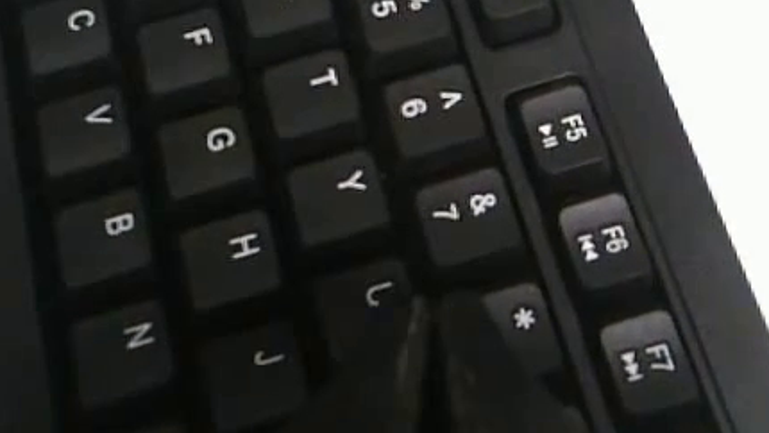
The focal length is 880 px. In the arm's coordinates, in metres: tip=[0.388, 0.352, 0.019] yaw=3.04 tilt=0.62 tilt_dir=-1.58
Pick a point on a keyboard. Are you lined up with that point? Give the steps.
Keyboard: pixel (240, 58)
Where the gripper would land if it went straight down: (434, 404)
Error right in the image ≈ -0.034 m
Error up in the image ≈ 0.057 m
Image right, in the arm's axes = (cos(yaw), sin(yaw)) = (cos(3.04), sin(3.04)) = (-0.995, 0.101)
Image up, in the arm's axes = (-sin(yaw), cos(yaw)) = (-0.101, -0.995)
Move = error right × image right + error up × image up = -0.034 × (-0.995, 0.101) + 0.057 × (-0.101, -0.995) = (0.028, -0.060) m
New position = tip + move = (0.388, 0.352) + (0.028, -0.060) = (0.416, 0.292) m
Length of the move = √(0.028² + (-0.060)²) = 0.066 m
Lined up (within 0.02 m)? 0.066 ≥ 0.02, so no
